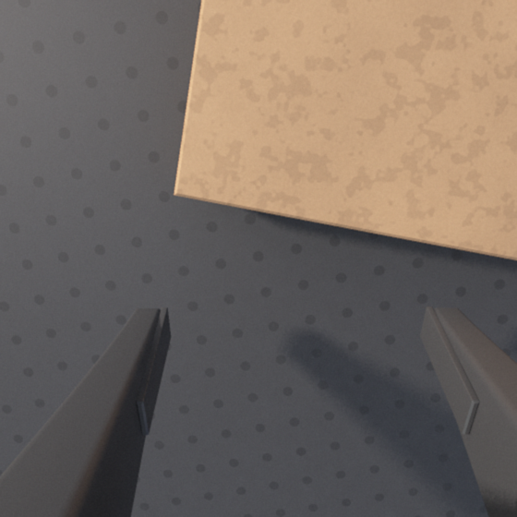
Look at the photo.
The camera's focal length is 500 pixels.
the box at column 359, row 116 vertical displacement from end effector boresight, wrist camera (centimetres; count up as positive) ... 5
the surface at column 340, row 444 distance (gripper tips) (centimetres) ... 7
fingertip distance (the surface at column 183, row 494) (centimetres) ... 10
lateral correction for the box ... right
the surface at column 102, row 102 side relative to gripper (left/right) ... left
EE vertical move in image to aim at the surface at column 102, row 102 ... up
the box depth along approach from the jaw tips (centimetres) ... 2
